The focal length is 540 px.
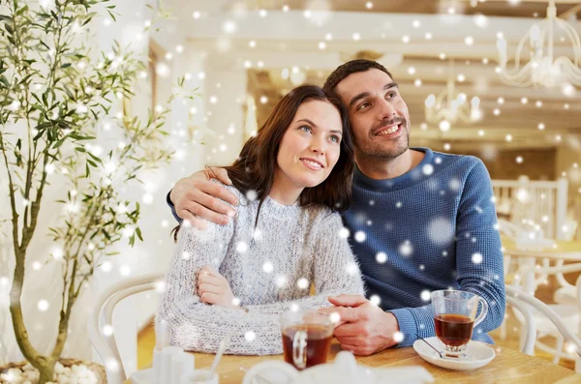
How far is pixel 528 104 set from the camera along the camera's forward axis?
8.09 m

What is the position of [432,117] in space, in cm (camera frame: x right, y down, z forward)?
(136, -71, 517)

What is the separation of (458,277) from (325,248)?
325 mm

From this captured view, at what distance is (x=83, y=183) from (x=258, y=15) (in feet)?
9.03

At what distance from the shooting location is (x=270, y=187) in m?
1.38

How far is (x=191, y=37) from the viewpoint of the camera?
4.48m

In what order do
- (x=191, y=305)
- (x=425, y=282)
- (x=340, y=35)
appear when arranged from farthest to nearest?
1. (x=340, y=35)
2. (x=425, y=282)
3. (x=191, y=305)

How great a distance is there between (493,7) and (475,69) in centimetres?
132

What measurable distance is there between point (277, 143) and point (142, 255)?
2127mm

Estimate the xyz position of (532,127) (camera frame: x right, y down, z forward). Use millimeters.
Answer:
(4590, -1233, 10281)

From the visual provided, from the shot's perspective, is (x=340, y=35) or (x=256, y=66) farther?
(x=256, y=66)

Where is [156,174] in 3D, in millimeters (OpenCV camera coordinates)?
(-903, -117, 3645)

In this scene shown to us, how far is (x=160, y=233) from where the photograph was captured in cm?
387

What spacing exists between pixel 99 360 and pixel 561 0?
3.78 m

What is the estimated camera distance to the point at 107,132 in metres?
2.18

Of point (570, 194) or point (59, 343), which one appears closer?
point (59, 343)

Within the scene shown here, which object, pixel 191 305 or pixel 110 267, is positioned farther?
pixel 110 267

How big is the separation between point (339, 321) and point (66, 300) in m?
1.57

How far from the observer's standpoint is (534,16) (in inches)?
199

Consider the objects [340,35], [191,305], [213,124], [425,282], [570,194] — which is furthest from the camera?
[570,194]

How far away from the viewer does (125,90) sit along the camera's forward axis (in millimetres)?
1872

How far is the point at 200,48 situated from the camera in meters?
4.76

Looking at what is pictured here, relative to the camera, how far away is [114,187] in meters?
2.16
